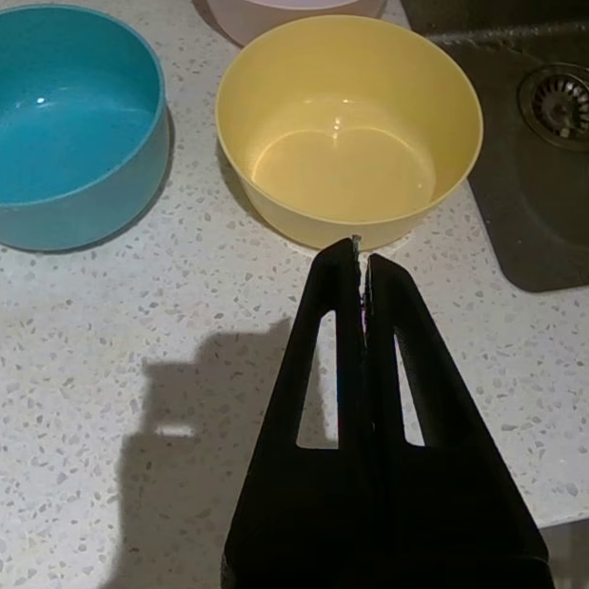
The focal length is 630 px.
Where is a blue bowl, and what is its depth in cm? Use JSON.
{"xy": [32, 120], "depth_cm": 32.9}
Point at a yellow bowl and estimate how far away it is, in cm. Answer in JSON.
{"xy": [347, 129], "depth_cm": 34.0}
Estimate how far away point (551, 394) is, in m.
0.286
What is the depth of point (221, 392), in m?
0.281
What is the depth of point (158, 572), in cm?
24.6
